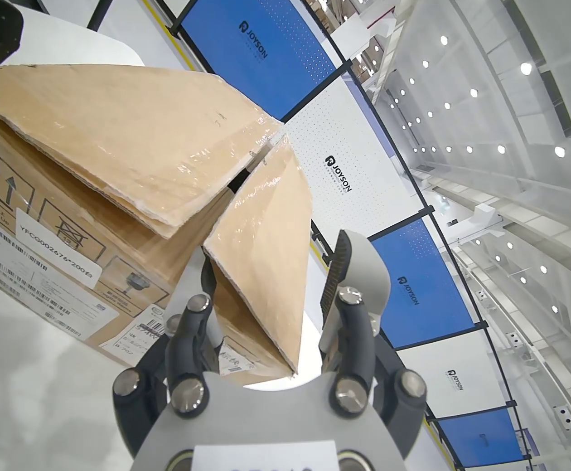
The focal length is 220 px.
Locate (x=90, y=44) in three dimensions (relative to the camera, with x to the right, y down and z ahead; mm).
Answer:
(-355, -351, 360)

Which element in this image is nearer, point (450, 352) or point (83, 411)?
point (83, 411)

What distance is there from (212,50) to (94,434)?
2.85m

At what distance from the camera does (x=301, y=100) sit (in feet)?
6.88

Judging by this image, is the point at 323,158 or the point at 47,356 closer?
the point at 47,356

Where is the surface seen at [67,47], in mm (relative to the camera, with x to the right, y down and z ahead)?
(-358, -312, 317)

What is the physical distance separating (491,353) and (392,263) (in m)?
1.52

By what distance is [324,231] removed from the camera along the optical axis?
2.57 meters

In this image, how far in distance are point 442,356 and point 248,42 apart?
13.108ft

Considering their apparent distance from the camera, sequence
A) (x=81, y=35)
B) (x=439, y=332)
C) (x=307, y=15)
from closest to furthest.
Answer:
(x=81, y=35) → (x=307, y=15) → (x=439, y=332)

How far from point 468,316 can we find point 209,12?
4.05 m

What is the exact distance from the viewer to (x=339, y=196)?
2360 mm

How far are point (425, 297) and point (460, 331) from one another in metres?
0.57

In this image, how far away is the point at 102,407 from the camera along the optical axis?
172mm

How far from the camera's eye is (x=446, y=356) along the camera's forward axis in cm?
255.9

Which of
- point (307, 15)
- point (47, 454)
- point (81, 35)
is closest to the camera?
point (47, 454)

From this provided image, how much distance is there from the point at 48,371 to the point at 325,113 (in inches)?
93.47

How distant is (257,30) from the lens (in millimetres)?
1947

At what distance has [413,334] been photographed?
2618mm

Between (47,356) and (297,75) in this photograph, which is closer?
(47,356)

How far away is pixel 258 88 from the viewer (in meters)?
2.15

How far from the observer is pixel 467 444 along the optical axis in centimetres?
289.5

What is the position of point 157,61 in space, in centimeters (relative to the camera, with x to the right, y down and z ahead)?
(-100.8, -135.6, 164.3)
